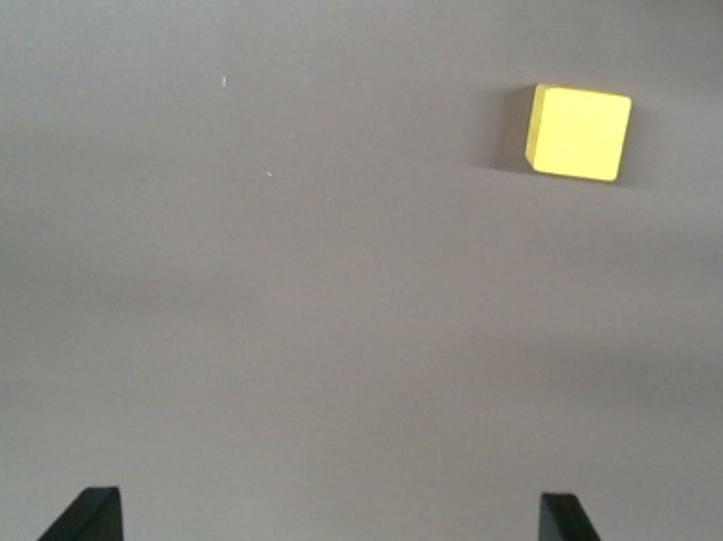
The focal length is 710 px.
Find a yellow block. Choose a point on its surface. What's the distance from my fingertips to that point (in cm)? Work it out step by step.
Where the fingertips would meet: pixel (337, 510), depth ≈ 16.4 cm
Yellow block: pixel (577, 125), depth ≈ 41.1 cm
Forward = object depth − fingertip depth = 41.1 − 16.4 = 24.7 cm
Right of the fingertips ≈ 12.2 cm
Down from the fingertips ≈ -13.3 cm
Straight-line distance = √(forward² + right² + down²) = √(24.7² + 12.2² + (-13.3)²) = 30.6 cm
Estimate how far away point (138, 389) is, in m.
0.54
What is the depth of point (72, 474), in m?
0.57
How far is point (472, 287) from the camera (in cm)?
49.9
